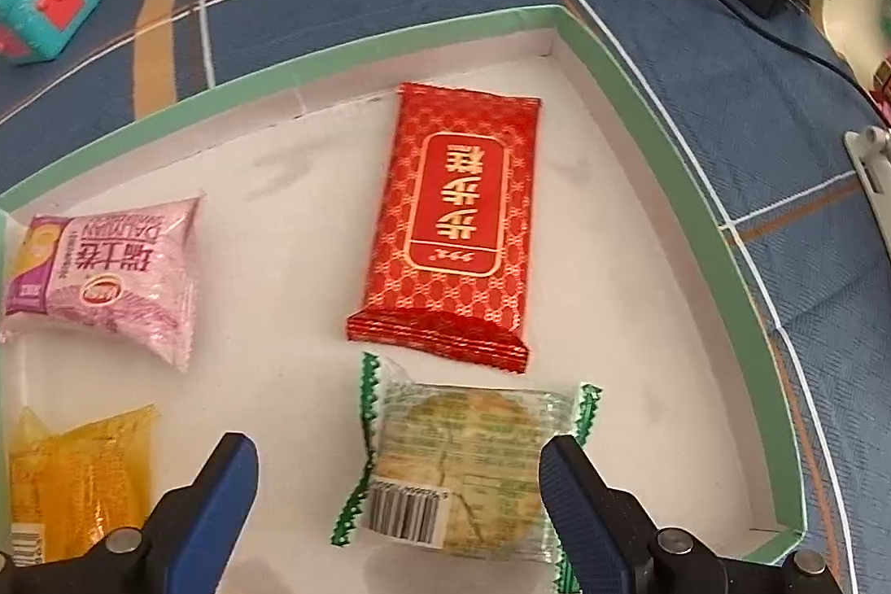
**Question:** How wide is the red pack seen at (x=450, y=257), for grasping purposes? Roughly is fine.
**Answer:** 5 centimetres

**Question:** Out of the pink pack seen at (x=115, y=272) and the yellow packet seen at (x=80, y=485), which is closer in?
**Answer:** the yellow packet

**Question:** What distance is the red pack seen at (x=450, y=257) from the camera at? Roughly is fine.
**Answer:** 17 centimetres

